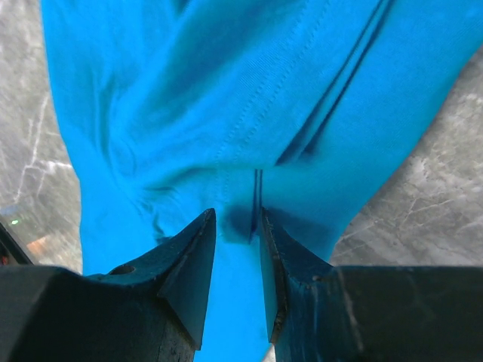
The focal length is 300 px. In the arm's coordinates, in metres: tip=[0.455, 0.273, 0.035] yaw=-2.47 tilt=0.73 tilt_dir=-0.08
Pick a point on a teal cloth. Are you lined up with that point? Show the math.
Teal cloth: at (285, 105)
Spot straight below the gripper: (240, 213)
Error right in the picture: about 0.025 m
Error up in the picture: about 0.057 m
Picture right, in the arm's axes = (cos(yaw), sin(yaw)) = (cos(-2.47), sin(-2.47)) = (-0.783, -0.622)
Picture up, in the arm's axes = (-sin(yaw), cos(yaw)) = (0.622, -0.783)
Move = error right * picture right + error up * picture up = 0.025 * (-0.783, -0.622) + 0.057 * (0.622, -0.783) = (0.016, -0.060) m
New position = tip + move = (0.455, 0.273) + (0.016, -0.060) = (0.471, 0.213) m
Distance to move = sqrt(0.016^2 + (-0.060)^2) = 0.062 m
Lined up (within 0.02 m)? 0.062 >= 0.02, so no
